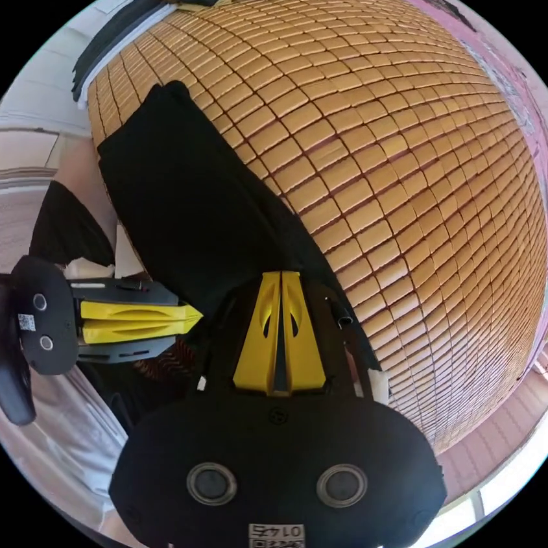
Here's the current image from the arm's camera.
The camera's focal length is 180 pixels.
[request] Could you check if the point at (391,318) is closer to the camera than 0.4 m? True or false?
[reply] True
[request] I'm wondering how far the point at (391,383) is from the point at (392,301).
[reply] 0.132 m
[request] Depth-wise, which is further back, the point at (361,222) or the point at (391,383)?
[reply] The point at (391,383)
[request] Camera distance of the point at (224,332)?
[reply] 0.077 m
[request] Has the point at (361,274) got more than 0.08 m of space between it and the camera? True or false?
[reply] True
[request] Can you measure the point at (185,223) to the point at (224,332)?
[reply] 0.146 m
